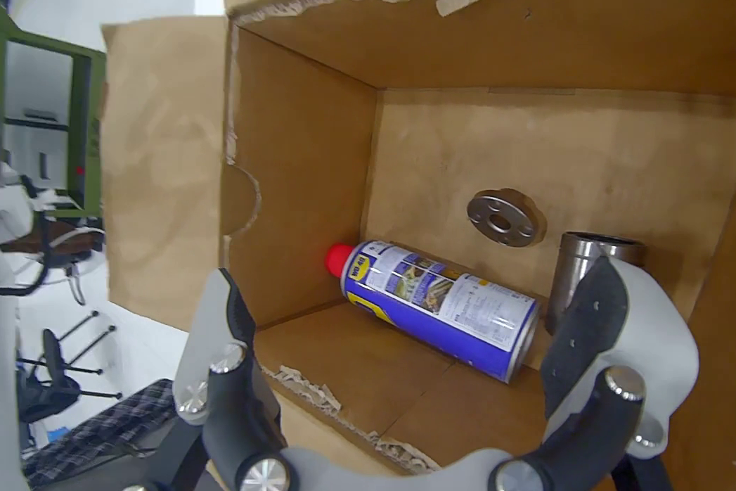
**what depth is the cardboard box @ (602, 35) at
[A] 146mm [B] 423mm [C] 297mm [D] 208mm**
A

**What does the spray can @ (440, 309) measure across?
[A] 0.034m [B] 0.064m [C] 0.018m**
B

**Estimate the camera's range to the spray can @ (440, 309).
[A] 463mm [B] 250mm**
B

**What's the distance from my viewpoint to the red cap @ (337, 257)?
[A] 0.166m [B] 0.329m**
B

